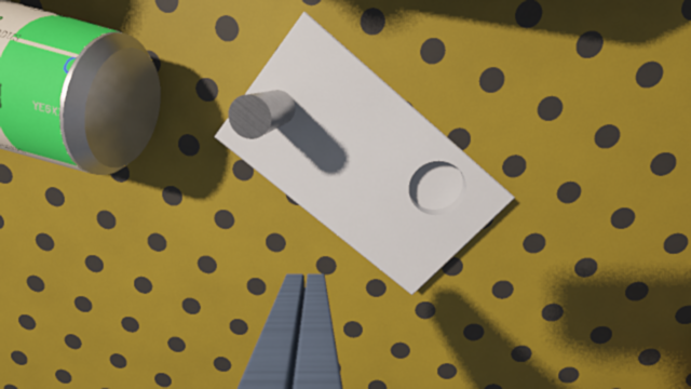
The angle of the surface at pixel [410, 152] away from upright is 90°.
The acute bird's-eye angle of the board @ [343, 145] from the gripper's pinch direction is 40°.
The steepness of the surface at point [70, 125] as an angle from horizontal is 46°.
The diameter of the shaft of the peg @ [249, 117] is 1.4 cm.
